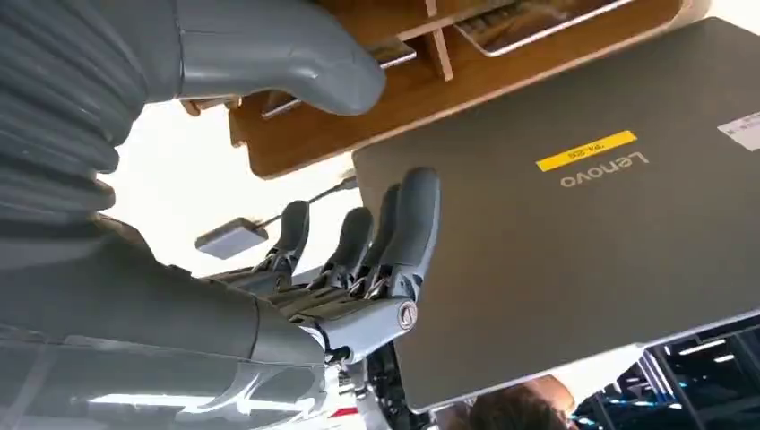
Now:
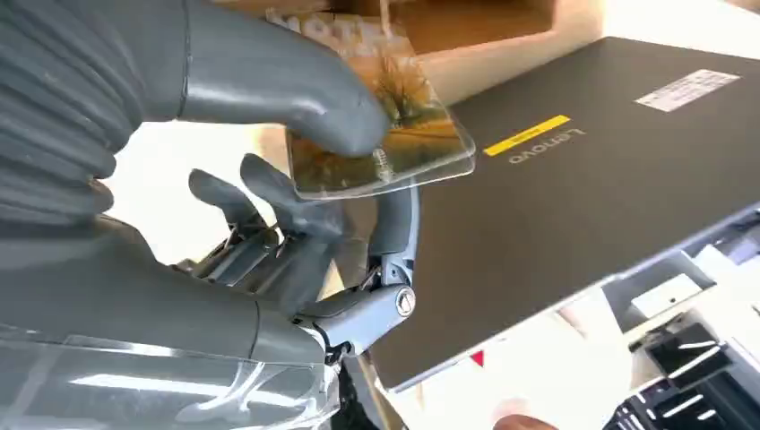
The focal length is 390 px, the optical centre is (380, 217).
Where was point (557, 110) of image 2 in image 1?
[627, 123]
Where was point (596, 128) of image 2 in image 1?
[663, 157]
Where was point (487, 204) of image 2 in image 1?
[528, 234]
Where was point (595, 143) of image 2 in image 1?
[656, 178]
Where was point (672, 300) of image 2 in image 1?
hidden
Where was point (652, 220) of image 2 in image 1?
[690, 291]
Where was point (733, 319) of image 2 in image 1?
out of view
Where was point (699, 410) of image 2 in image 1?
[717, 355]
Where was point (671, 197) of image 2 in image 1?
[718, 267]
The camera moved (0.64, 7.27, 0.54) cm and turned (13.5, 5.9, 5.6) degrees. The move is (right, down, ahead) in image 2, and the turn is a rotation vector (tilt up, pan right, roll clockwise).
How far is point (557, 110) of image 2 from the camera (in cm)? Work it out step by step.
In image 1: (627, 123)
Lens distortion: small
With the camera's turn undone = (627, 123) rotated by (-13.5, -5.9, -5.6) degrees = (562, 200)
Parallax in y = 200 − 110 = 90 px
Pixels from centre = 200 − 217 = -17 px
Depth = (focal length × move down − pixels from centre × move ahead) / parallax = (390 × 7.27 − (-17) × 0.54) / 90 = (2835.3 − (-9.18)) / 90 = 2844.48 / 90 = 31.6 cm
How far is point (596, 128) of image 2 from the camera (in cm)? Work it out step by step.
In image 1: (663, 157)
Lens distortion: small
With the camera's turn undone = (663, 157) rotated by (-13.5, -5.9, -5.6) degrees = (600, 227)
Parallax in y = 227 − 128 = 99 px
Pixels from centre = 227 − 217 = 10 px
Depth = (focal length × move down − pixels from centre × move ahead) / parallax = (390 × 7.27 − 10 × 0.54) / 99 = (2835.3 − 5.4) / 99 = 2829.9 / 99 = 28.6 cm
